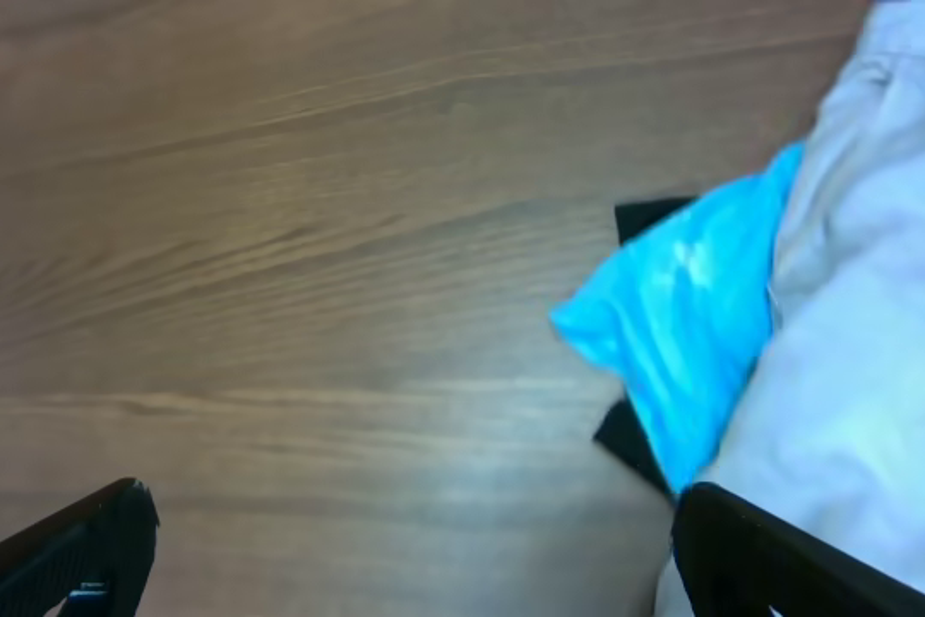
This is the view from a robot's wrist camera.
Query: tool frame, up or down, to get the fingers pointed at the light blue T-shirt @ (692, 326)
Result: down
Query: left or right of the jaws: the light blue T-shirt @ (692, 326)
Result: right
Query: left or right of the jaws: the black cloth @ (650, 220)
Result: right
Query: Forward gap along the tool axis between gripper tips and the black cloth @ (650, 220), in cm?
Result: 26.9 cm
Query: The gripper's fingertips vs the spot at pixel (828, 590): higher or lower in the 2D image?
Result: higher
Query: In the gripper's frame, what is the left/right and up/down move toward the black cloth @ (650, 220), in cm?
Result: 14.7 cm right, 2.4 cm down
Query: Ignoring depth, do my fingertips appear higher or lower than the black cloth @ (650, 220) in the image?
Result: lower
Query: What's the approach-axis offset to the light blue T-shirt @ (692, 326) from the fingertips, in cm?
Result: 21.0 cm
